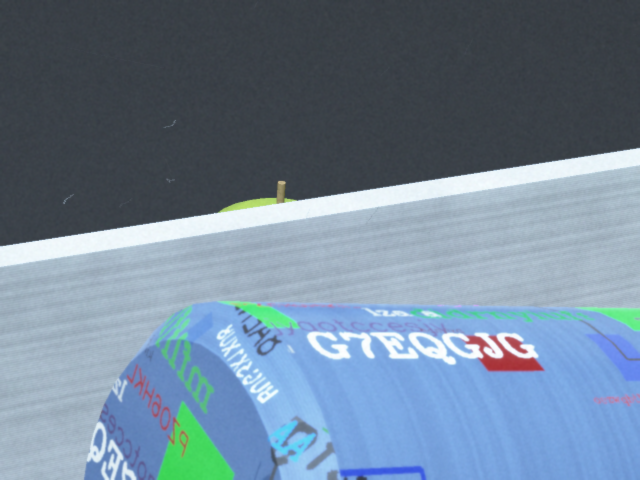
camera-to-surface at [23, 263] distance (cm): 38.9
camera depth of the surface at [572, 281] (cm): 47.0
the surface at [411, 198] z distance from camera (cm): 43.4
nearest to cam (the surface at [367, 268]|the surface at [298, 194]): surface at [367, 268]
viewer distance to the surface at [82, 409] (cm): 41.4
